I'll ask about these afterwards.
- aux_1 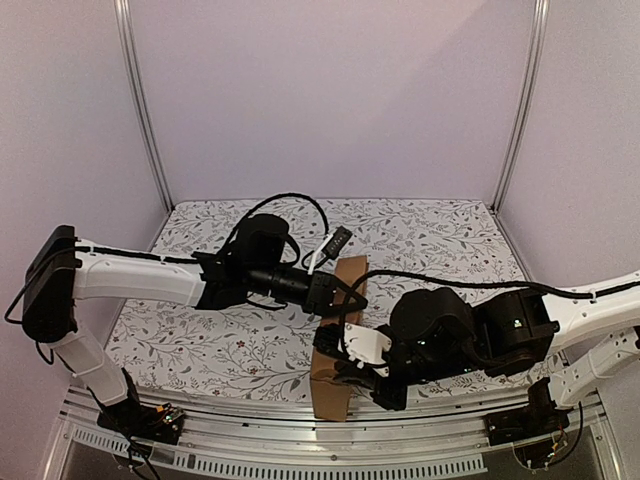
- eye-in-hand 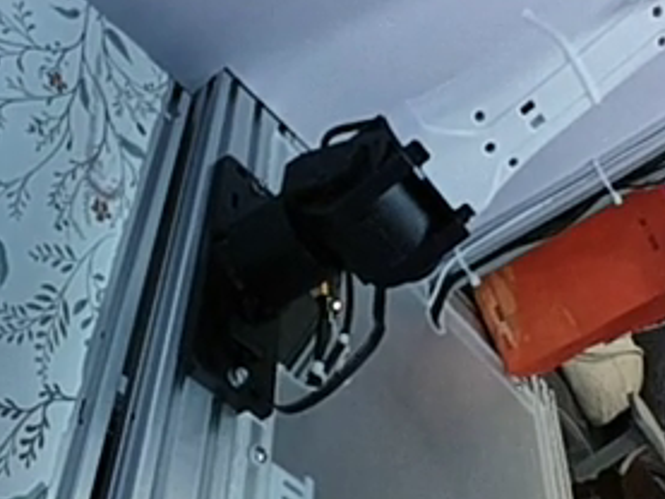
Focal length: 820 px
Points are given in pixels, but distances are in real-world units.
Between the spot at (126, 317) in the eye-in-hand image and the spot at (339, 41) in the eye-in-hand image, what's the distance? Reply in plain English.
Roughly 34.6 cm.
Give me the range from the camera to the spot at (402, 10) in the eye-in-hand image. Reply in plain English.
The spot at (402, 10) in the eye-in-hand image sits about 65.8 cm away.
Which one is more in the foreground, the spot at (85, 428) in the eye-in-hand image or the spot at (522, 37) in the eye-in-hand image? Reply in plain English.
I'd say the spot at (85, 428) in the eye-in-hand image.
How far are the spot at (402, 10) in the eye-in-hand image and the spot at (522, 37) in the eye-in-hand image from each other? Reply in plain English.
~25.7 cm
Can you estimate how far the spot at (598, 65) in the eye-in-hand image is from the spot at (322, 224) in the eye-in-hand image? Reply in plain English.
Roughly 17.2 cm.
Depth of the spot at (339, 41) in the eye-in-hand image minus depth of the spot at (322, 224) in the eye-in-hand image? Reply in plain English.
The spot at (339, 41) in the eye-in-hand image is 22.1 cm farther back.
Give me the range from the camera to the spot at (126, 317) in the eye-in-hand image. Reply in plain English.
The spot at (126, 317) in the eye-in-hand image sits about 42.3 cm away.
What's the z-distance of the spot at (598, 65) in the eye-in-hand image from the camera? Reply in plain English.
Around 40.5 cm.
